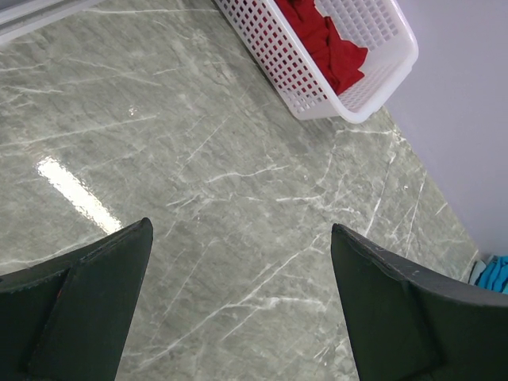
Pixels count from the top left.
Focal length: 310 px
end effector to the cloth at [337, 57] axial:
39 cm.
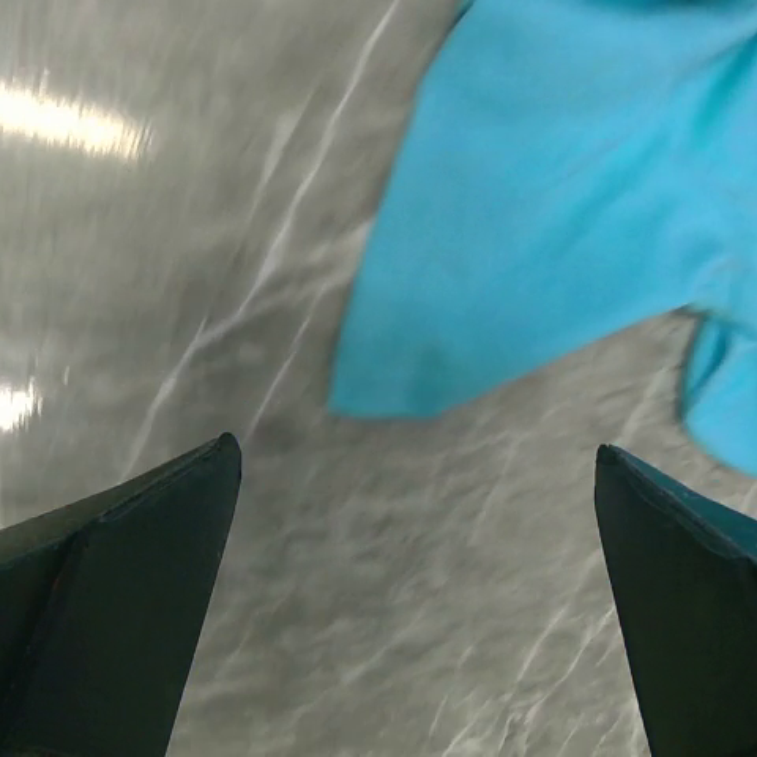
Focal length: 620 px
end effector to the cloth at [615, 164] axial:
15 cm.
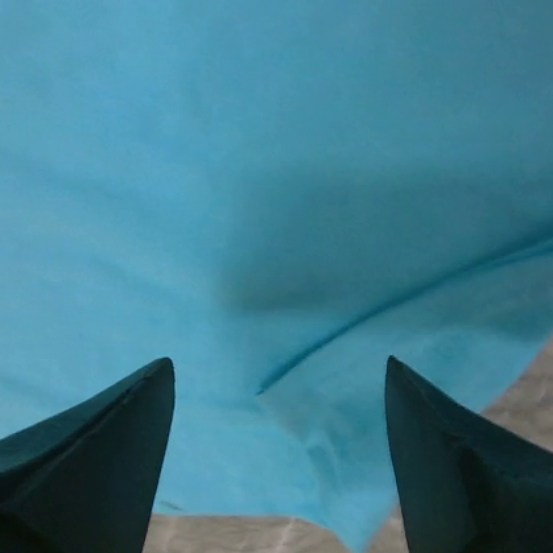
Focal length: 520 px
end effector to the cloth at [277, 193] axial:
4 cm.
